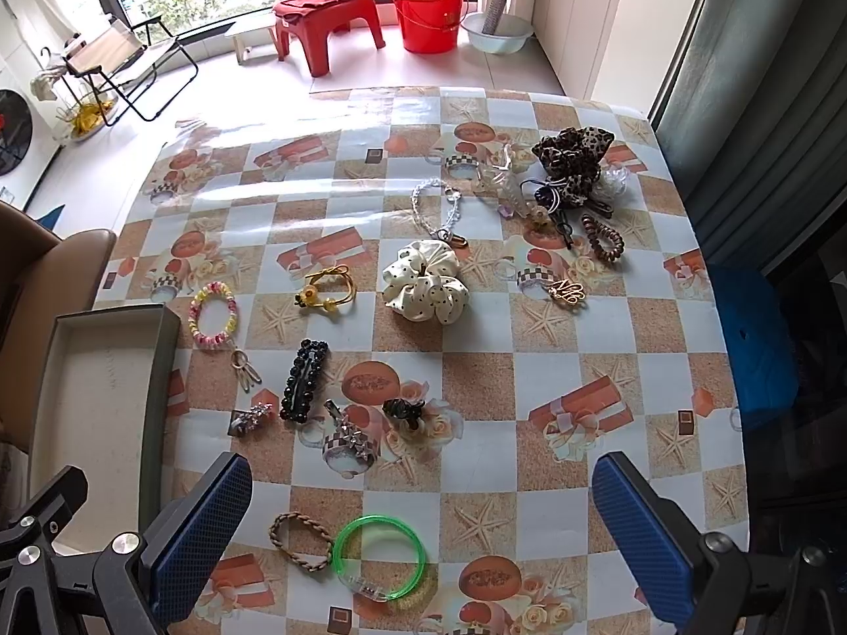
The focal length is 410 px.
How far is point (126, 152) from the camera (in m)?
1.377
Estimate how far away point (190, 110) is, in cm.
143.7
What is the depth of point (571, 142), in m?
0.417
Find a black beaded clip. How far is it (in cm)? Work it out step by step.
Location: (305, 375)
Endpoints: (291, 420), (315, 341)
Size in pixels = √((315 - 291)² + (420 - 341)²) = 83 px
Real size ≈ 7.8 cm
Distance from the camera = focal length · real size / size in pixels = 410 · 7.8 / 83 = 38.5 cm
